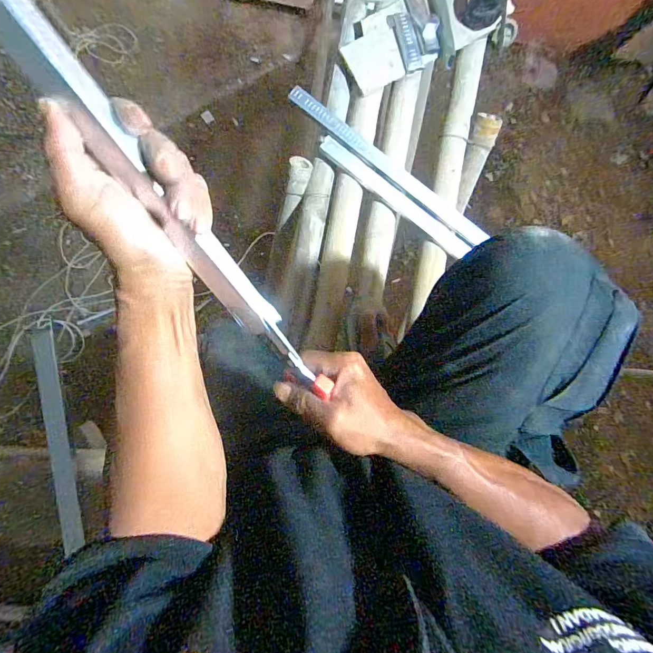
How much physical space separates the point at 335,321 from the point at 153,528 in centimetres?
44.2

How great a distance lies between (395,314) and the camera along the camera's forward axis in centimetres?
71.7

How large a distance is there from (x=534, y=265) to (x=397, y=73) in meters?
0.567

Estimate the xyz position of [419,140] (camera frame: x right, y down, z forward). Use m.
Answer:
(0.180, -0.364, 0.727)

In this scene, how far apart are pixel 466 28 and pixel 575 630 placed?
90.9cm

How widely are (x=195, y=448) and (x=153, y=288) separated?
0.412ft

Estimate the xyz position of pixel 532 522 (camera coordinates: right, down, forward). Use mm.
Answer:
(175, 166, 331)

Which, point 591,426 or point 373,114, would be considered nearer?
point 591,426

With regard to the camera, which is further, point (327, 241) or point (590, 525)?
point (327, 241)

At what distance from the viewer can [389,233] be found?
703 mm

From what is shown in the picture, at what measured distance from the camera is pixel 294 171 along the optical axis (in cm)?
68.9

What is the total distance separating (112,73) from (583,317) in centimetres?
286.3

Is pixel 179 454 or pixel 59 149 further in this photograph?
pixel 179 454

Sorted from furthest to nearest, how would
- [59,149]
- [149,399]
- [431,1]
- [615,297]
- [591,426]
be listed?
[431,1] > [591,426] > [615,297] > [149,399] > [59,149]

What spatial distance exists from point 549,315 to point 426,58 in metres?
0.623

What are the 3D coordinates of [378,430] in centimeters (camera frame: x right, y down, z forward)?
(4.4, 8.9, 32.4)

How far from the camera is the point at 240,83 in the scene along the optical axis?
2315mm

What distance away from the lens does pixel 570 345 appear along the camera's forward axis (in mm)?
334

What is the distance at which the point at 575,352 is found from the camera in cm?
33.6

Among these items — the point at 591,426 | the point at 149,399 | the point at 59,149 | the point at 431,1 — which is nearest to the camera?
the point at 59,149

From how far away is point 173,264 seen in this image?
26.9cm

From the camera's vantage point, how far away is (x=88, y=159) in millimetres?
231

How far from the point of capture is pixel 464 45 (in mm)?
714
